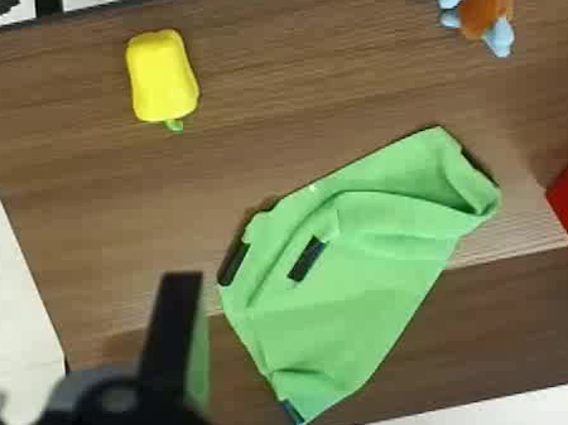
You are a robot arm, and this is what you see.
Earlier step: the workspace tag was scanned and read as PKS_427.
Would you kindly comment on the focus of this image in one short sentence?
The image is a little soft overall, and the dark gripper part at the lower left is noticeably blurred.
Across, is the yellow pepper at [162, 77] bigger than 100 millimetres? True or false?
false
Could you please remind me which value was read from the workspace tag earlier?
The workspace tag was read as PKS_427.
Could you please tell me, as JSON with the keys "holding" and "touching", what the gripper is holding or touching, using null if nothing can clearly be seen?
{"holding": null, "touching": null}
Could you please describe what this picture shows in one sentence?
A crumpled green cloth with dark patches lies on a brown wood-grain surface near a yellow toy-like pepper, with an orange and light blue object at the top, a red object at the right edge and a blurred dark gripper part at the lower left.
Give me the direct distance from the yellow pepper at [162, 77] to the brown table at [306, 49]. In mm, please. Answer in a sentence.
It comes to 107 millimetres.
